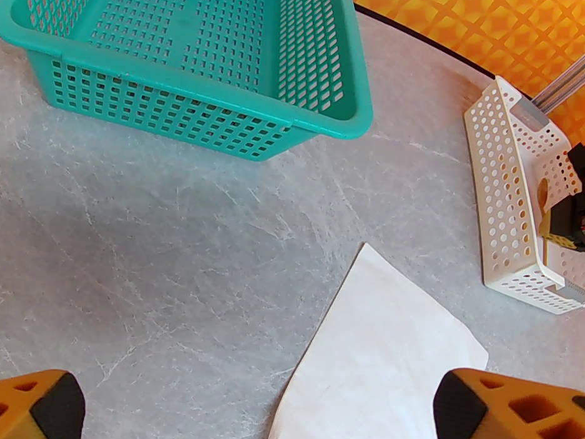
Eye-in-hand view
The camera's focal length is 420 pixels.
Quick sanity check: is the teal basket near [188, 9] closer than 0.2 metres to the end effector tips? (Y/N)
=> N
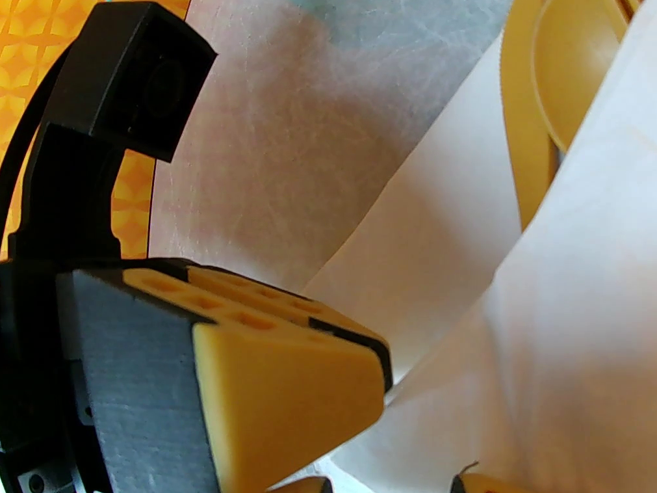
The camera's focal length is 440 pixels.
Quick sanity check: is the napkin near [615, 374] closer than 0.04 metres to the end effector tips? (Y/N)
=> N
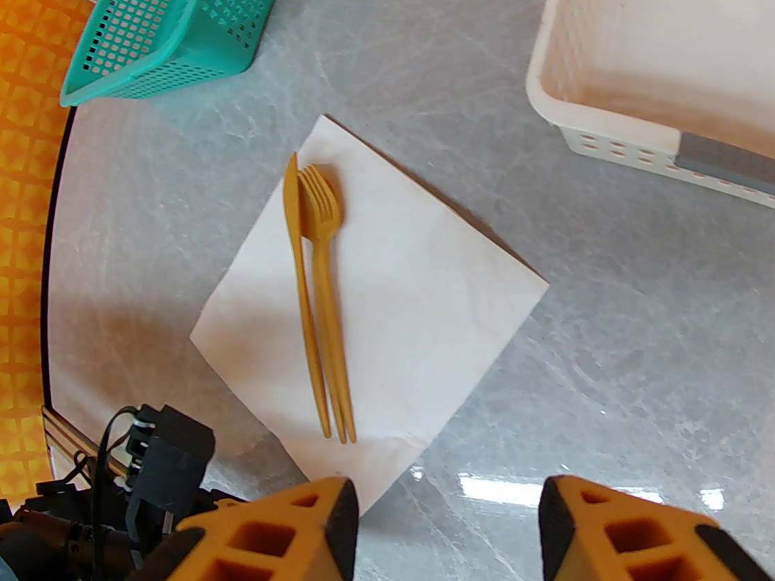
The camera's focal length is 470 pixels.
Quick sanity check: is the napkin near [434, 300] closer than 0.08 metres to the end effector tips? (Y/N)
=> N
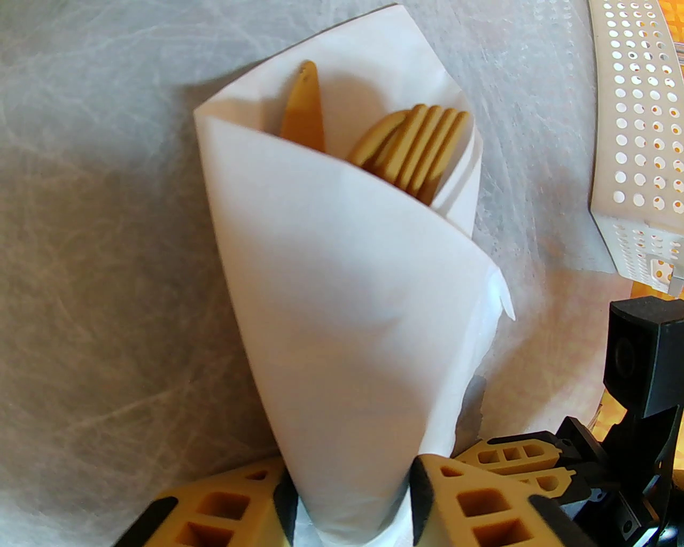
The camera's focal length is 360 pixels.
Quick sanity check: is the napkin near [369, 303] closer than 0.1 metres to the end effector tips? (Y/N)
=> Y
